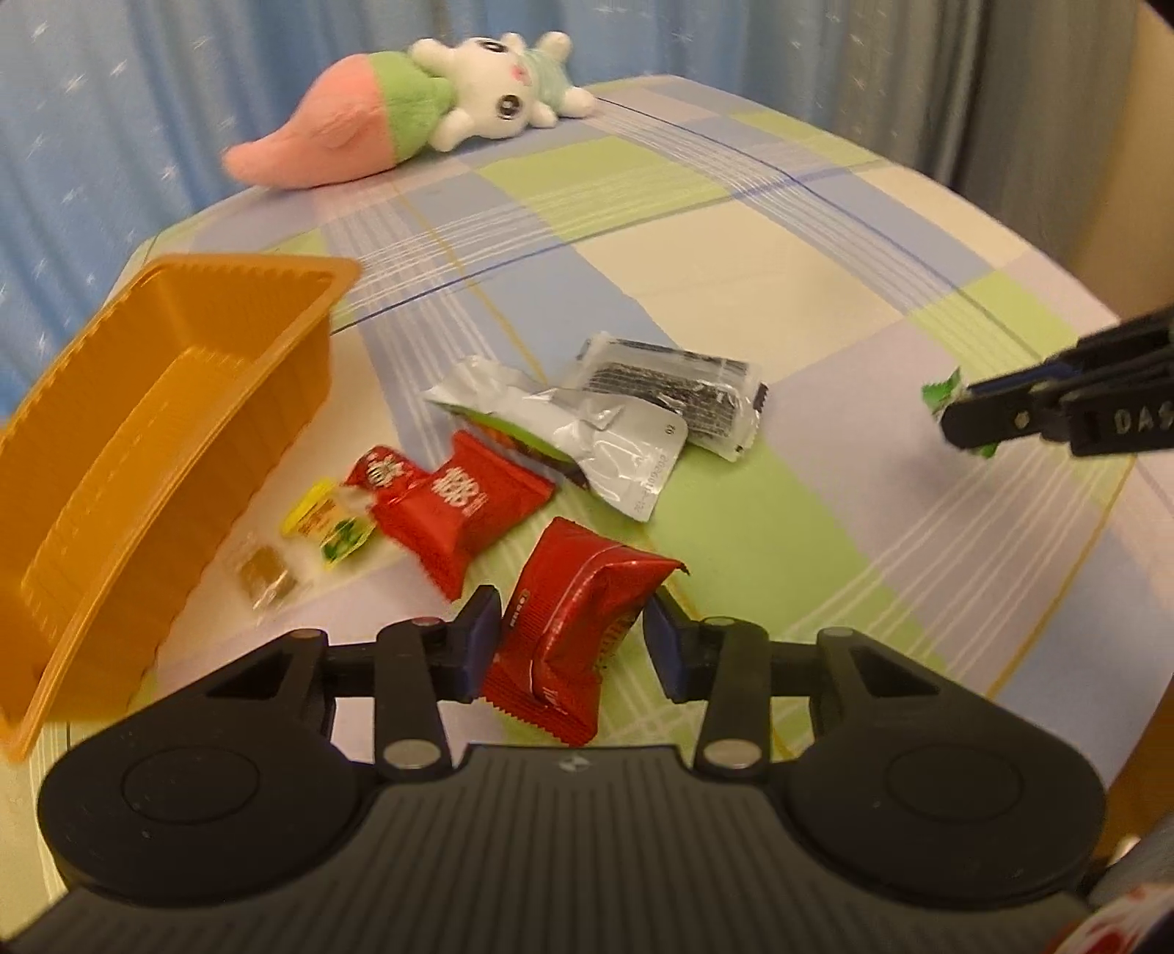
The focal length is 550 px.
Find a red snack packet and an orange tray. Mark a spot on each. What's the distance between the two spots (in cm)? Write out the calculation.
Red snack packet: pixel (580, 591), depth ≈ 13.8 cm
Orange tray: pixel (132, 459), depth ≈ 25.5 cm
Difference in the image plane ≈ 27.4 cm
Depth difference = 25.5 - 13.8 = 11.7 cm
Straight-line distance = √(difference in the image plane² + depth difference²) = √(27.4² + 11.7²) = 29.8 cm
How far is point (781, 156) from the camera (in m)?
0.43
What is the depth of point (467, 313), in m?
0.30
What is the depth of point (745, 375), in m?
0.23
